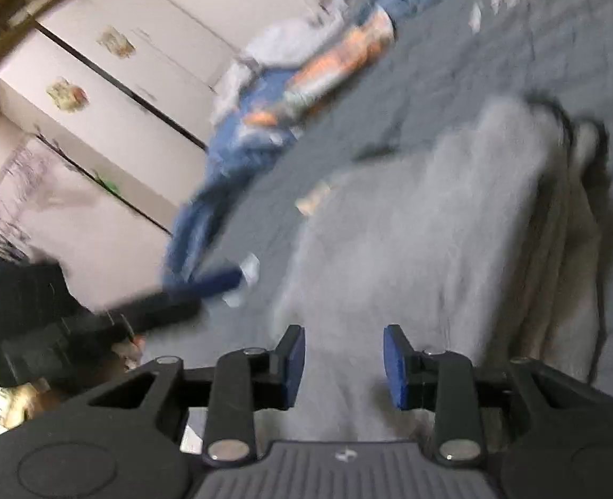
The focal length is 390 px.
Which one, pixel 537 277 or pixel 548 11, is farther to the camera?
pixel 548 11

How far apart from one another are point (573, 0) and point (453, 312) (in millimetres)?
338

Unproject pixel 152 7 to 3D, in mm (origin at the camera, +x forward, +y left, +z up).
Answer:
(2119, 1064, 1583)

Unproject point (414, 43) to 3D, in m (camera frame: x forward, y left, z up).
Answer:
(0.468, -0.142, 0.279)

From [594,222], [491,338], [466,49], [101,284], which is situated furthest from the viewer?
[101,284]

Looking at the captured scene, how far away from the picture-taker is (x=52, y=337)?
0.166 metres

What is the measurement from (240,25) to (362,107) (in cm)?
228.0

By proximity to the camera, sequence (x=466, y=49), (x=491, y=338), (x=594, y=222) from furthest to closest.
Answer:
(x=466, y=49) > (x=594, y=222) > (x=491, y=338)

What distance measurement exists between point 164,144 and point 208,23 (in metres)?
0.973

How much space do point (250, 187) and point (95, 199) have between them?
198.7 cm

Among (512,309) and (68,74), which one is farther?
(68,74)

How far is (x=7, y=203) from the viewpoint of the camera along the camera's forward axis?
1.853 meters

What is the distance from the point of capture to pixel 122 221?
2.322 metres

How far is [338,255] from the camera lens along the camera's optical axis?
25.2 cm

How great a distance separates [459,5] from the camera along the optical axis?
0.426 m

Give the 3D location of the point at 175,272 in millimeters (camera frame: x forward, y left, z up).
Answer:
(753, 259, -47)

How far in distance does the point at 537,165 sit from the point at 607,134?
9.8 centimetres

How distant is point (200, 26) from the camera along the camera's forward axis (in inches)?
91.70

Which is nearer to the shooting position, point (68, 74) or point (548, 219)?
point (548, 219)

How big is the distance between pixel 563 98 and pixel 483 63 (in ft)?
0.405

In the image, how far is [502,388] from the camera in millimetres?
81

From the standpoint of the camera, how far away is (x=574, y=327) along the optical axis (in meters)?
0.140

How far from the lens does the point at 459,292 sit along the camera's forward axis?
0.151m
